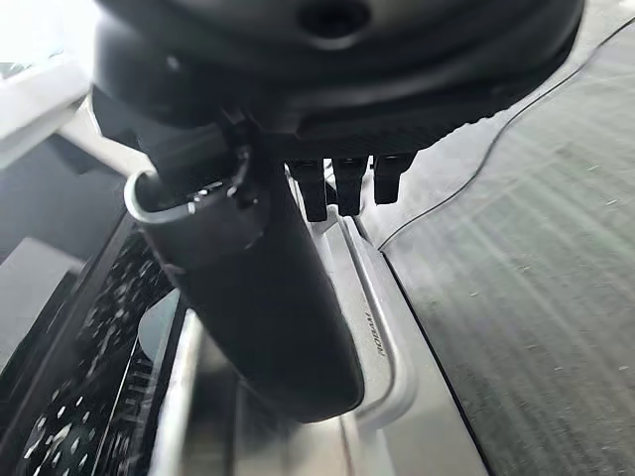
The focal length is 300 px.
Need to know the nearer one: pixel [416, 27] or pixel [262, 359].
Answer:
Pixel [416, 27]
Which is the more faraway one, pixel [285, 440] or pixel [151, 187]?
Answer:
Pixel [285, 440]
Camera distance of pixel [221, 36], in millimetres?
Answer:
41mm
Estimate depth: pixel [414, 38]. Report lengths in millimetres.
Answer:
41mm
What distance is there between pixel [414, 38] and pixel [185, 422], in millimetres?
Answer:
145mm
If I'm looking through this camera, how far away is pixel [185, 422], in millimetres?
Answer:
122mm
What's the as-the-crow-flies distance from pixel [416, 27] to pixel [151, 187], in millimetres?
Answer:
52mm
